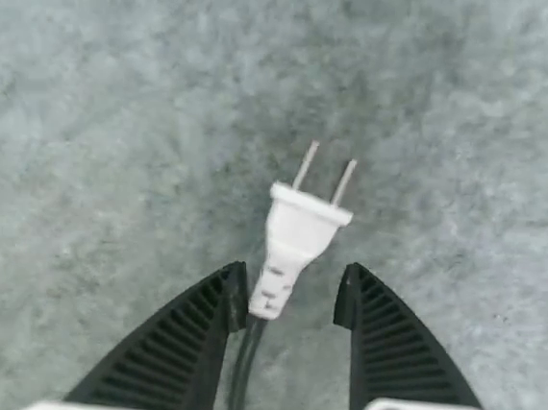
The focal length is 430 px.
(1) Let me know the depth of pixel (152, 328). Report lengths in inches.
Solution: It's roughly 3.8 inches from the lens.
(2) What's the distance from my viewpoint to pixel (205, 88) in inches?
Solution: Pixel (205, 88) sits about 5.3 inches away.
(3) If you measured straight from pixel (419, 41) to pixel (114, 128) with a ruler, what would you get in inches?
Solution: It comes to 3.8 inches.
(4) camera to pixel (114, 128) distance pls
Report lengths in inches.
Solution: About 5.3 inches from the camera.
(5) Checking: how far is pixel (361, 89) from my camera right now in inches?
Solution: That's 5.3 inches.
(6) What's the straight distance from pixel (205, 88) over to pixel (88, 161) in inches?
Solution: approx 1.7 inches
(7) Distance between pixel (361, 89) and pixel (384, 264) please
Report lengths in inches.
Solution: It's about 2.3 inches.
(8) What's the distance from my viewpoint to pixel (88, 161) in inches?
Solution: 5.3 inches or so.
